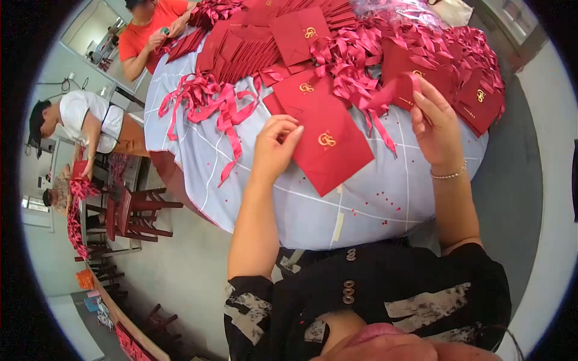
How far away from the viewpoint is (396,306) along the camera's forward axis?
162mm

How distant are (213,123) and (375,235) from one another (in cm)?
45.9

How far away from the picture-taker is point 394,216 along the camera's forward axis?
0.349 meters

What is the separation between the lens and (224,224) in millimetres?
384

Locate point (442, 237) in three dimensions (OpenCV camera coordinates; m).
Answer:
(0.273, 0.112, 0.280)

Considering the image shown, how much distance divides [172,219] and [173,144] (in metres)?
1.244

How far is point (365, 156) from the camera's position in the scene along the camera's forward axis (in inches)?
14.33

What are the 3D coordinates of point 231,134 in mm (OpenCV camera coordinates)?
(-170, -107, 396)

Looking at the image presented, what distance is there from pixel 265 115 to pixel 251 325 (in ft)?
1.372

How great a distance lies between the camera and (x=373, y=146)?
0.372 meters

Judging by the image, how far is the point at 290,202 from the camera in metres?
0.375

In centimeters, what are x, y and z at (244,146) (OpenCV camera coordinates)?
(-13.6, -7.8, 40.0)

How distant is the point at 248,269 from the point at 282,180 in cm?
19.0

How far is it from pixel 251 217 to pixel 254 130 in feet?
0.676

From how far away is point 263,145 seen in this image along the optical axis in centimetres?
30.9

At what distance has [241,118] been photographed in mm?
403

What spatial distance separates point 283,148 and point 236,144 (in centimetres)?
15.5

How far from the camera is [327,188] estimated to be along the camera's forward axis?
36.8cm
